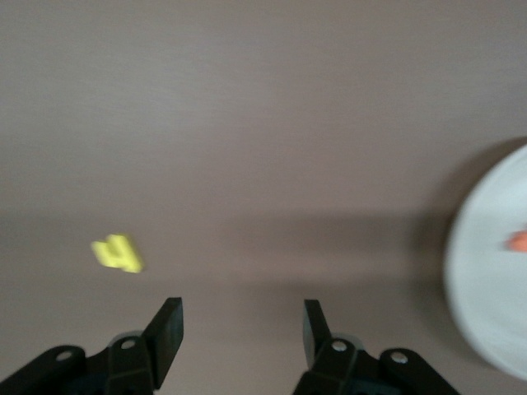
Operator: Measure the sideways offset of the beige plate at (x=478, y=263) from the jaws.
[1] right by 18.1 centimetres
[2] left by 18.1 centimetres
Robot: [1]
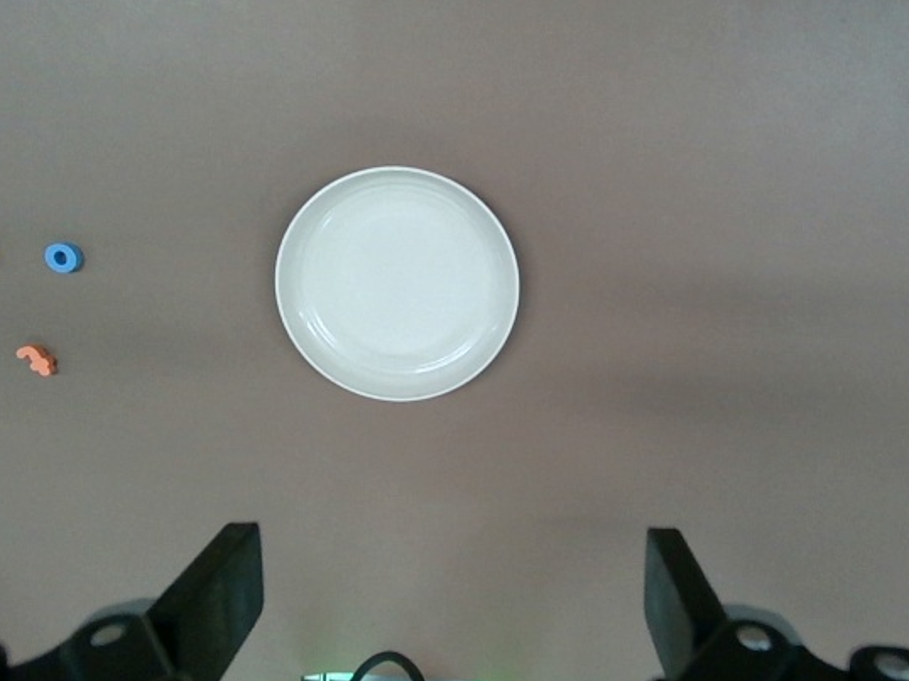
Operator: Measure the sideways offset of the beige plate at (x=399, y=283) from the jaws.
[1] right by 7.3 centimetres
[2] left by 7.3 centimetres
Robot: [2]
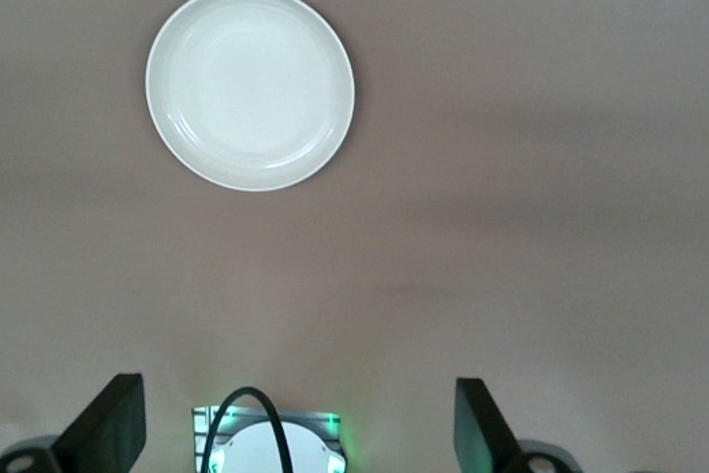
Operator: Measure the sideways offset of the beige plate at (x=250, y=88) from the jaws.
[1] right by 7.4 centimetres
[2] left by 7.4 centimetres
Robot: [2]
